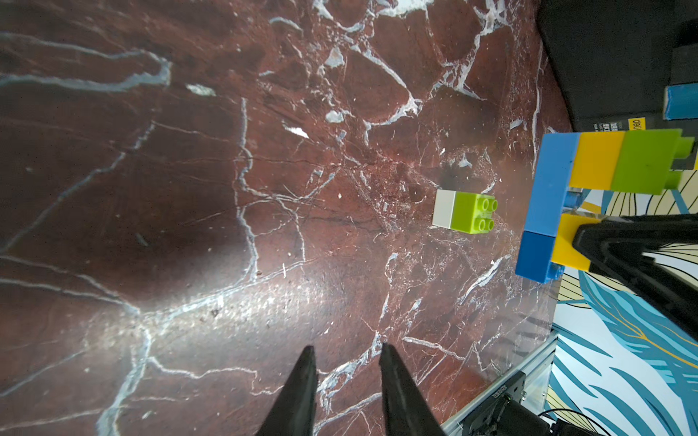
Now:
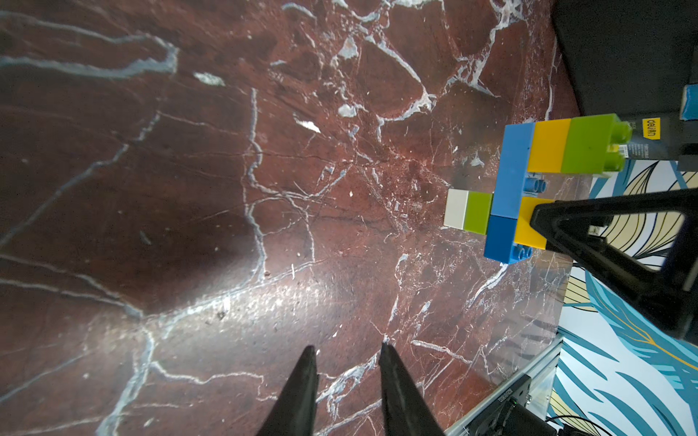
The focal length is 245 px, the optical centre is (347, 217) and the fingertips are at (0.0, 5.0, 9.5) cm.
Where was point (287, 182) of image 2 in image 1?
[276, 185]
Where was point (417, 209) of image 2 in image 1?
[405, 209]
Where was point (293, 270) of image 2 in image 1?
[285, 269]
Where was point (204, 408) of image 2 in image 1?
[200, 401]
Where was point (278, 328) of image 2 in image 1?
[270, 325]
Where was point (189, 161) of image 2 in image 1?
[183, 167]
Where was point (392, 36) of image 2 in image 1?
[377, 45]
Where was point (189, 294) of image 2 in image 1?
[184, 293]
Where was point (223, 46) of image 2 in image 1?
[213, 59]
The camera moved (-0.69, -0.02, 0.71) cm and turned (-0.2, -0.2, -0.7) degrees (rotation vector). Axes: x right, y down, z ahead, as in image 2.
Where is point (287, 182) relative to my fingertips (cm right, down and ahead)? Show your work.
Same point in image 1: (276, 185)
Lens distortion: small, but non-square pixels can throw off triangulation
Estimated depth: about 13.4 cm
Right of the camera = (x - centre x) * depth / focal length = (287 - 347) * 13.4 / 245 = -3.3 cm
Down from the camera = (y - centre y) * depth / focal length = (182 - 217) * 13.4 / 245 = -1.9 cm
Offset = (right, down, depth) - fingertips = (-3.3, -1.9, 13.4) - (0.0, 5.0, 9.5) = (-3.3, -6.9, 3.9) cm
Between the fingers? no
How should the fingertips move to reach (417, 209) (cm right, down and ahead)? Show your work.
Same point in image 1: (405, 209)
Lens distortion: small
Corrected for the turn = (405, 209) rotated by (0.2, 0.2, 0.7) degrees = (406, 209)
Parallax in x = 406 - 417 = -11 px
Pixels from centre = 406 - 347 = 59 px
Depth = (focal length * move right - pixels from centre * move ahead) / parallax = (245 * (-0.69) - 59 * 0.71) / (-11) = (-169.05 - 41.89) / (-11) = -210.94 / (-11) = 19.2 cm
Right of the camera = (x - centre x) * depth / focal length = (417 - 347) * 19.2 / 245 = 5.5 cm
Down from the camera = (y - centre y) * depth / focal length = (209 - 217) * 19.2 / 245 = -0.6 cm
Offset = (right, down, depth) - fingertips = (5.5, -0.6, 19.2) - (0.0, 5.0, 9.5) = (5.5, -5.6, 9.7) cm
Between the fingers? no
